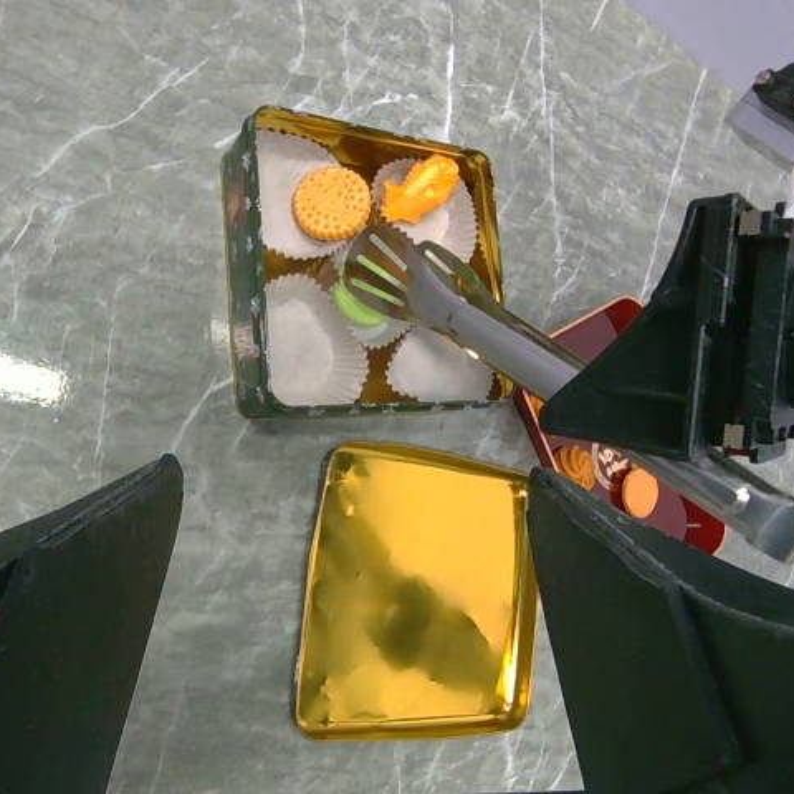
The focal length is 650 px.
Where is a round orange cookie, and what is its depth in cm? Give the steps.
Pixel: (333, 199)
Endpoints: (291, 204), (371, 204)
Size in pixels = 371 - 291 = 80 px
Real size ≈ 4.9 cm
Depth = focal length · real size / size in pixels = 650 · 4.9 / 80 = 39.8 cm
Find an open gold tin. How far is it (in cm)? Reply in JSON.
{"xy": [235, 248], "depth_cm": 37.5}
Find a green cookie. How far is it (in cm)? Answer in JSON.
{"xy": [359, 305], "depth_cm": 40.9}
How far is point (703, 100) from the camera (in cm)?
67.7
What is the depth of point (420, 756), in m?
0.412
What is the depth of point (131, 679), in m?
0.122
